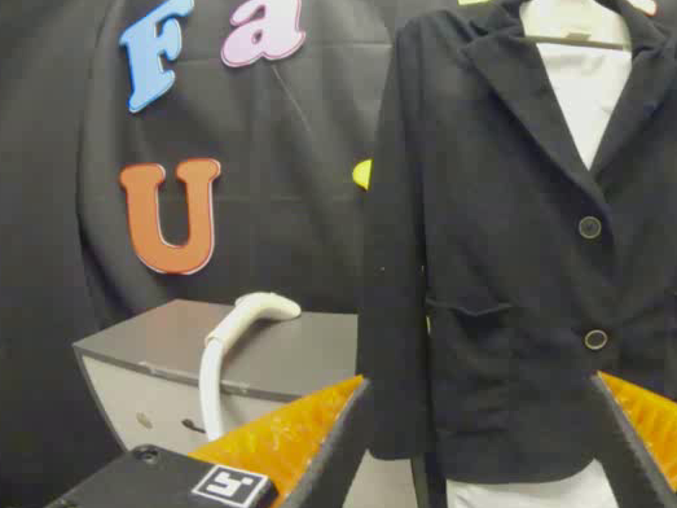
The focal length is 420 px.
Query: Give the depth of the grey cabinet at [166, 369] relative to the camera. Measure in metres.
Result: about 0.512 metres
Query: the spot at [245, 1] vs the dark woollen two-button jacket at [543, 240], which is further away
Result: the spot at [245, 1]
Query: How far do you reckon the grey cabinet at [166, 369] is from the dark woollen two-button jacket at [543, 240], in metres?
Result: about 0.489 metres
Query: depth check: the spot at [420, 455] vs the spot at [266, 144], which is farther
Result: the spot at [266, 144]
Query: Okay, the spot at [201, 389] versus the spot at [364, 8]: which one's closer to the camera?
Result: the spot at [201, 389]
